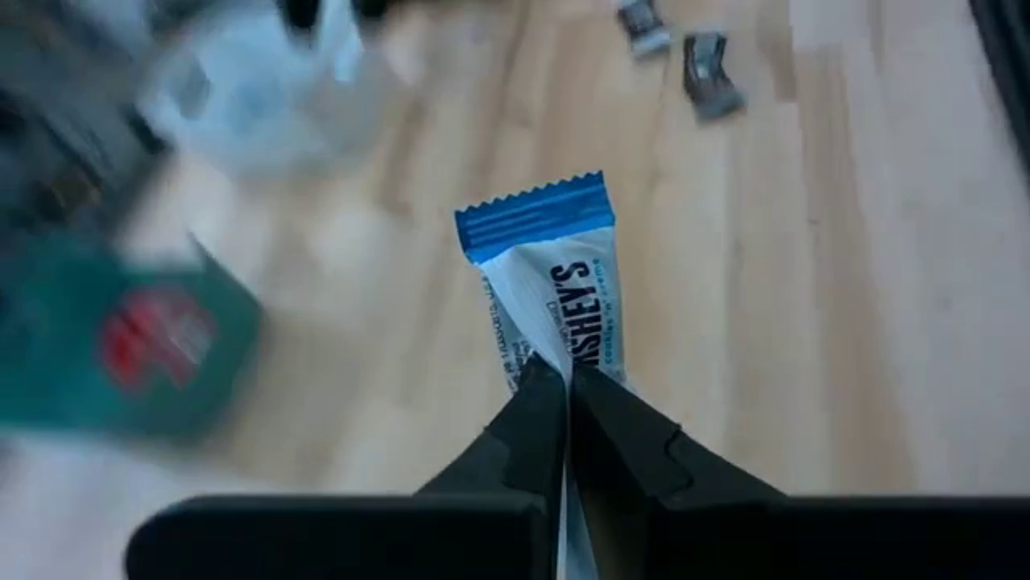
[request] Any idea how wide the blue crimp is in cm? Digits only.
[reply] 1.1
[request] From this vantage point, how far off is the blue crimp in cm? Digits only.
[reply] 10.2
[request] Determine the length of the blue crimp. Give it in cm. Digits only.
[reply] 3.0
